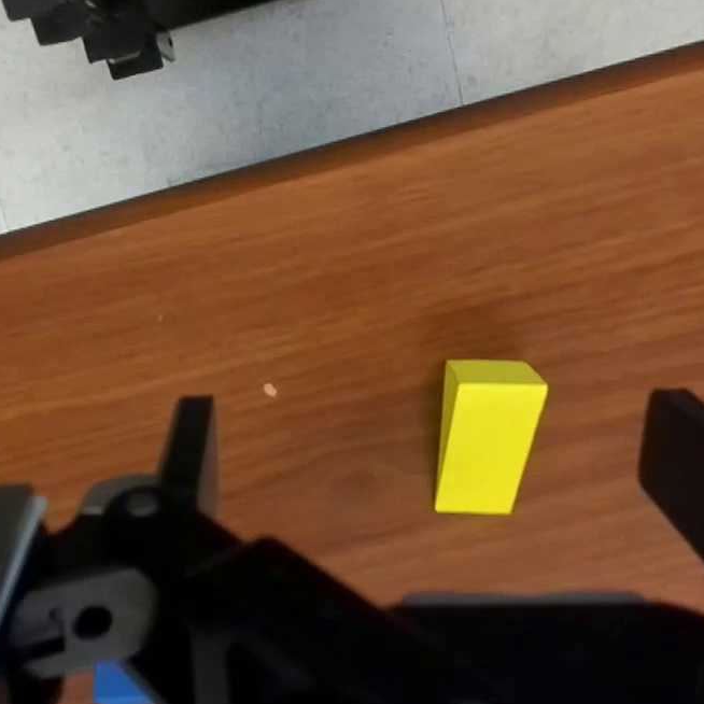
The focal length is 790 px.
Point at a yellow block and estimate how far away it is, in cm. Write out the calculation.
Position in the image: (493, 388)
Edges: (485, 514), (497, 361)
Size in pixels = √((497 − 485)² + (514 − 361)²) = 153 px
Physical size ≈ 5.5 cm
Depth = focal length × physical size ÷ size in pixels = 790 × 5.5 ÷ 153 = 28.4 cm
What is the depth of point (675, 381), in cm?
29.1
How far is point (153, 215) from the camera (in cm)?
28.4
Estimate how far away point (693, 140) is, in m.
0.267
